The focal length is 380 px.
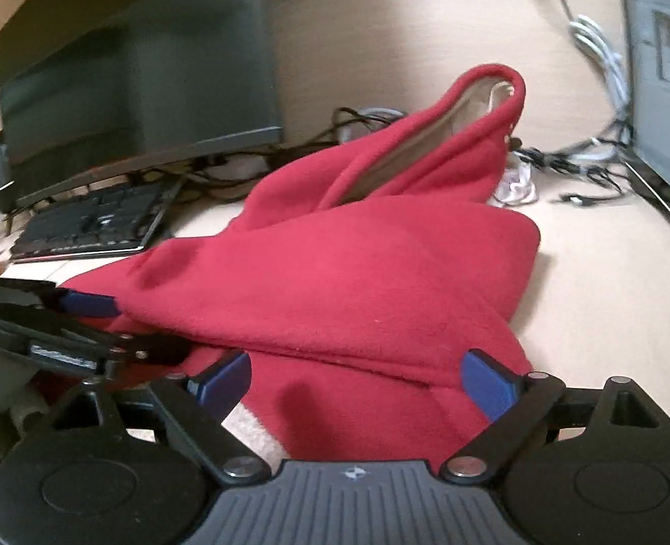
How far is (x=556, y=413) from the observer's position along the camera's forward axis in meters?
0.076

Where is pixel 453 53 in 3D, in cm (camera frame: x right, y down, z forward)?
(14.1, -27.0, 39.5)

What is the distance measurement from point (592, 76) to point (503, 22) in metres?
0.129

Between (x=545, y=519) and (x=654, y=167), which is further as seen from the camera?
(x=654, y=167)

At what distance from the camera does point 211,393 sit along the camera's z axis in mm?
95

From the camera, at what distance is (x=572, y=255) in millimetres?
296

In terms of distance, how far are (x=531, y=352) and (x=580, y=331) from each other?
0.143 feet

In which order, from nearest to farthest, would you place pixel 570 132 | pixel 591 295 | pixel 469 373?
pixel 469 373 < pixel 591 295 < pixel 570 132

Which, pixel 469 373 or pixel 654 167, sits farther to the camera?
pixel 654 167

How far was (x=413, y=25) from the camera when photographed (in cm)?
39.0

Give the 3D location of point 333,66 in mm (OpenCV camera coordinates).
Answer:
(-6, -276, 456)

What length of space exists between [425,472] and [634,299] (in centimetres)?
28.1

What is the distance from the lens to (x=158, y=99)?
0.334 meters

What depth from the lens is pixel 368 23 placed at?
0.408 meters

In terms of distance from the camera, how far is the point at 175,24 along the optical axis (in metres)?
0.289

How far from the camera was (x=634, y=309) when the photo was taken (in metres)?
0.222
